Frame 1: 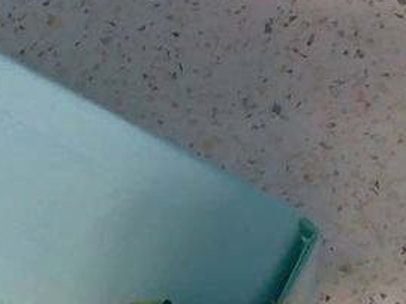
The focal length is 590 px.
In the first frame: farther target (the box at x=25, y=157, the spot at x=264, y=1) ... The spot at x=264, y=1.
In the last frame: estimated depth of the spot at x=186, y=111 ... 21.2 cm.
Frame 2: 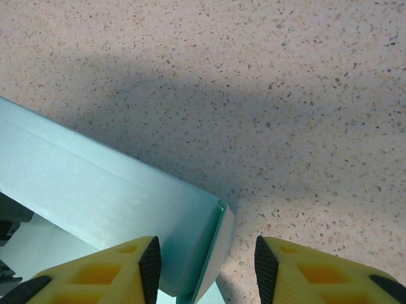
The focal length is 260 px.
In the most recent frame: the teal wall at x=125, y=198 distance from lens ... 10.6 cm.
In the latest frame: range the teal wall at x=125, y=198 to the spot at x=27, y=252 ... 20.5 cm.
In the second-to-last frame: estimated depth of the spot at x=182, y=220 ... 10.3 cm.
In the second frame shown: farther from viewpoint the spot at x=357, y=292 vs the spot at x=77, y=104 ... The spot at x=77, y=104.
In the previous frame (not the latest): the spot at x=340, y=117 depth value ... 20.0 cm.
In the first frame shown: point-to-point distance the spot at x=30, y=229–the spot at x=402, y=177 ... 12.7 cm.
